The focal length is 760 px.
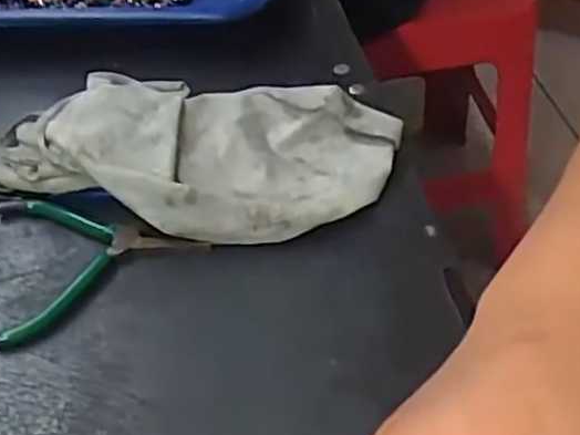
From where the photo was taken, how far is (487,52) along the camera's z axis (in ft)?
3.214

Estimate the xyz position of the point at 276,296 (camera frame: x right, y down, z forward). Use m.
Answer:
(-0.007, 0.038, 0.370)

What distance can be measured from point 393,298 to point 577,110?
1.317 metres

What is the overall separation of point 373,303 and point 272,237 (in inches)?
2.34

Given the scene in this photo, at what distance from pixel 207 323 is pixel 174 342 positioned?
0.018m

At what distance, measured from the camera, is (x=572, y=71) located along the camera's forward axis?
1.520 meters

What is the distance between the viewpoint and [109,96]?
1.288 ft

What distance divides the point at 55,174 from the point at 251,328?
0.138 meters

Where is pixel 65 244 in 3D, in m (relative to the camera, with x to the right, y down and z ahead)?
(-0.121, 0.014, 0.400)

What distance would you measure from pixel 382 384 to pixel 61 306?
159mm

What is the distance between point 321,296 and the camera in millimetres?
371

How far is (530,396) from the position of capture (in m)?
0.212

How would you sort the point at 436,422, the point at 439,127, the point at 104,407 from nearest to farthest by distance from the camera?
the point at 436,422, the point at 104,407, the point at 439,127

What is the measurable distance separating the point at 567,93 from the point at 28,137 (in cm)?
131.2

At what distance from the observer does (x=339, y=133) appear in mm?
420

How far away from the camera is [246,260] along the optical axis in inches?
15.26

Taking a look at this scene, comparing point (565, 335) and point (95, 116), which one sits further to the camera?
point (95, 116)

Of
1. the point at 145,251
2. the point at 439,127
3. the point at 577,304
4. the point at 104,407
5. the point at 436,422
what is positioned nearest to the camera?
the point at 436,422

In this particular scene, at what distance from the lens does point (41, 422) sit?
1.078 feet

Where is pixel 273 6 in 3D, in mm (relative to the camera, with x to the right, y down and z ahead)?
(-11, -143, 508)

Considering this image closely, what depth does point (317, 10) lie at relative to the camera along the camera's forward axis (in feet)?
1.770

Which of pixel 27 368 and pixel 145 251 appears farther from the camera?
pixel 145 251

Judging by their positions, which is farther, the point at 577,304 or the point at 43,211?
the point at 43,211
